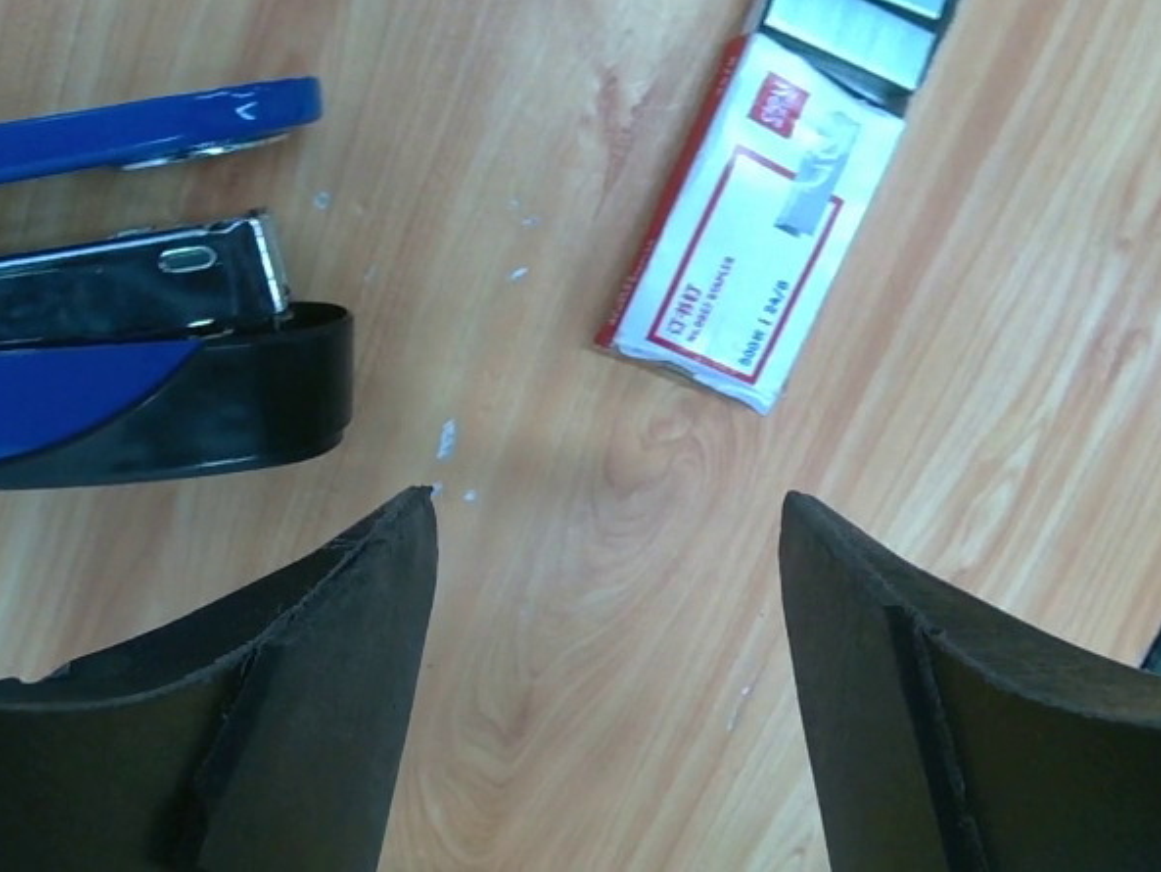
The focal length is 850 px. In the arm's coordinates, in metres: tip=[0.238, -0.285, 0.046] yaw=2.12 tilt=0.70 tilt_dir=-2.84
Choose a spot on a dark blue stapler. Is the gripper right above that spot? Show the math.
Dark blue stapler: at (118, 361)
Where the gripper would land: (571, 451)
Offset right in the image ~ -0.079 m
Offset up in the image ~ 0.027 m
Image right, in the arm's axes = (cos(yaw), sin(yaw)) = (cos(2.12), sin(2.12)) = (-0.522, 0.853)
Image up, in the arm's axes = (-sin(yaw), cos(yaw)) = (-0.853, -0.522)
Move = offset right * image right + offset up * image up = -0.079 * (-0.522, 0.853) + 0.027 * (-0.853, -0.522) = (0.018, -0.081) m
New position = tip + move = (0.238, -0.285) + (0.018, -0.081) = (0.256, -0.366) m
Distance to move = sqrt(0.018**2 + (-0.081)**2) = 0.083 m
Lined up (within 0.02 m)? 0.083 >= 0.02, so no
